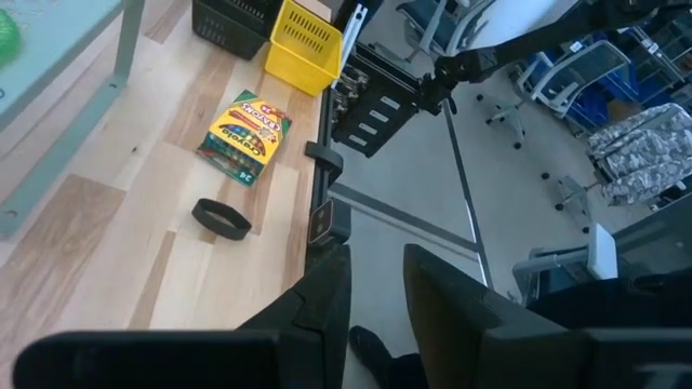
If the camera stays put, does the black loop clip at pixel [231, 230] need to go right or left to end up horizontally centred?
=> Right
Would a leftward move of the gripper carry it away from the box at pixel [245, 134]? (Y/N)
=> N
If the black loop clip were slid to the box at pixel [245, 134], which way would it move in the image, down or up?
=> Up
